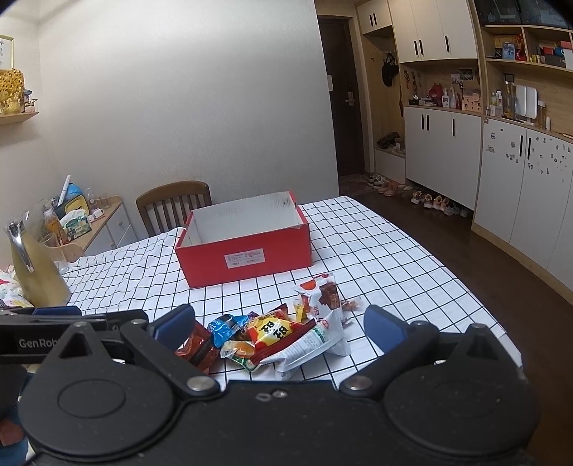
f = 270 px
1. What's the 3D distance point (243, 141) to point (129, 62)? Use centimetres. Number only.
79
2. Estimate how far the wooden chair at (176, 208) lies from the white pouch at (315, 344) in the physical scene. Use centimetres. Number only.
127
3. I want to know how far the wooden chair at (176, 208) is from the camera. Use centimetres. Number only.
139
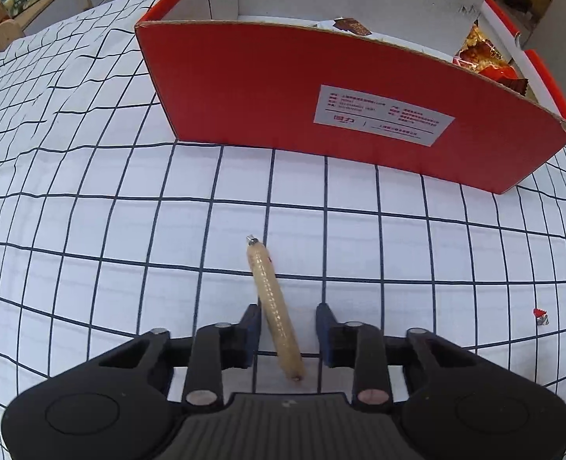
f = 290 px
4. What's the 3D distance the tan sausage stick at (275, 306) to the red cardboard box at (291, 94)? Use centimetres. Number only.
12
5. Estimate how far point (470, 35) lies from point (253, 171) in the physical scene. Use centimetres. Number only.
21
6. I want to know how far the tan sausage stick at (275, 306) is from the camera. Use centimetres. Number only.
16
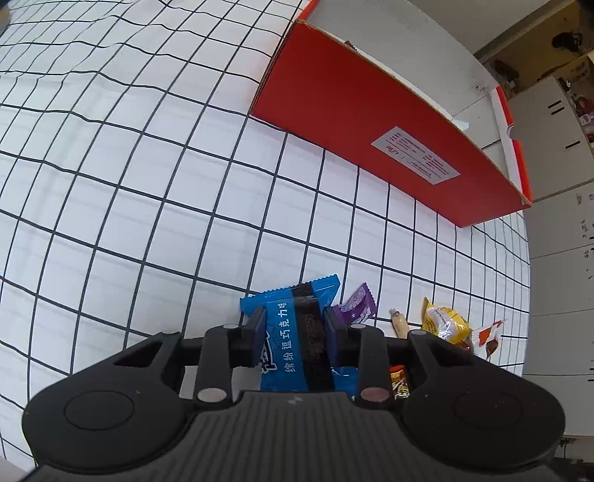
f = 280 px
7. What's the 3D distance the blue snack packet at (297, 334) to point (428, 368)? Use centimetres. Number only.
8
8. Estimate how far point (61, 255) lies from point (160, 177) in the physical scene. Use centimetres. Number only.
9
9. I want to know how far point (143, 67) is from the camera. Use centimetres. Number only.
18
